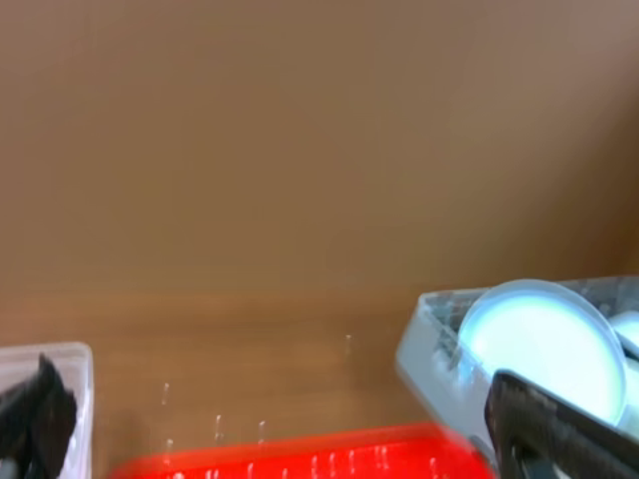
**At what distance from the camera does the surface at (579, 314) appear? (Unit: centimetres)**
Roughly 48.8 cm

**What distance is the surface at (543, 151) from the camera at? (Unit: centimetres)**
Roughly 79.8 cm

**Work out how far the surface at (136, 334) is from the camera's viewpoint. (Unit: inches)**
Roughly 23.2 in

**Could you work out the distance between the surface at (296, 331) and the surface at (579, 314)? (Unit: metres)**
Roughly 0.365 m

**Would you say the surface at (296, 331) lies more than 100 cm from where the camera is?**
No

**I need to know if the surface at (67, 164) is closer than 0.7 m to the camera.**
Yes

